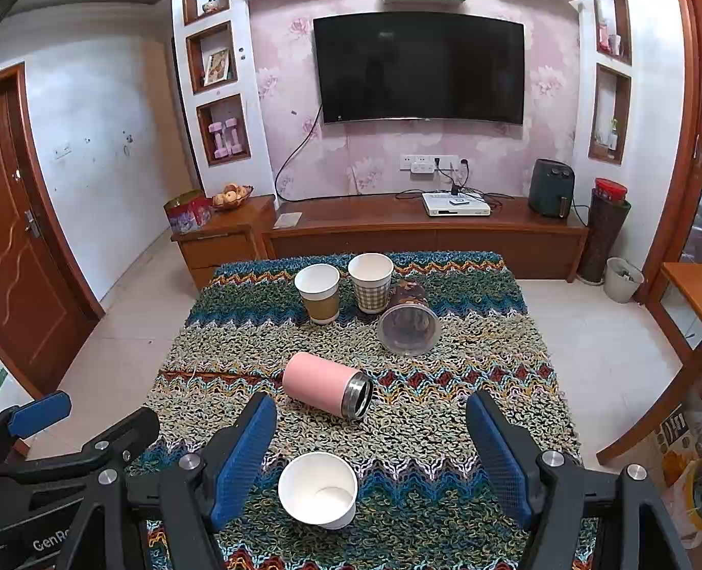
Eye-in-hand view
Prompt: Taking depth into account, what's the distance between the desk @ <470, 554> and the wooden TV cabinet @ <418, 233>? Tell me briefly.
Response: About 138.7 cm apart.

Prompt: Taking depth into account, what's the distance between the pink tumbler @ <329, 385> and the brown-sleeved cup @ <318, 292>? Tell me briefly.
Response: About 16.1 cm apart.

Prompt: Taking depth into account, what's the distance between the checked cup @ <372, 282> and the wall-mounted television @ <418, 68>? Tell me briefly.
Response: About 141.5 cm apart.

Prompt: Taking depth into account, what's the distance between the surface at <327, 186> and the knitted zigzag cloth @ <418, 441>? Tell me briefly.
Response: About 166.9 cm apart.

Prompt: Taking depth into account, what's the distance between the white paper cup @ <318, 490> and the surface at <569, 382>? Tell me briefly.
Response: About 121.9 cm apart.

